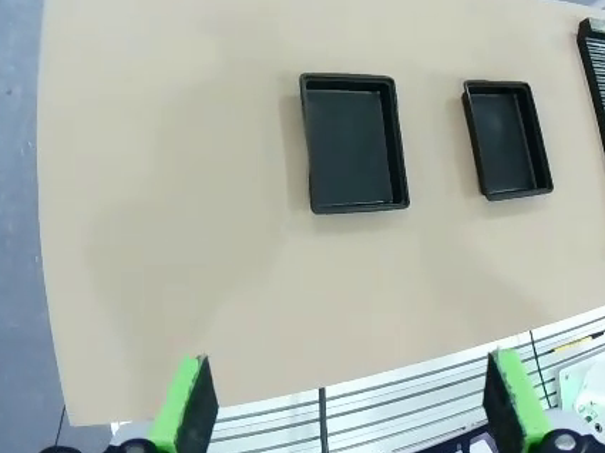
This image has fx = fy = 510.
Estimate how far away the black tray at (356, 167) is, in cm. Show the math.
Physical size ≈ 13.0 cm
Edge pixels: (308, 145), (400, 137)
Size in the image = √((400 - 308)² + (145 - 137)²) = 92 px
Distance = focal length · physical size / size in the image = 510 · 13.0 / 92 = 72.1 cm
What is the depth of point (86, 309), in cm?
54.9
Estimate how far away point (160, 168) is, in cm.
60.8
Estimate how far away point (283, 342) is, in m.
0.633
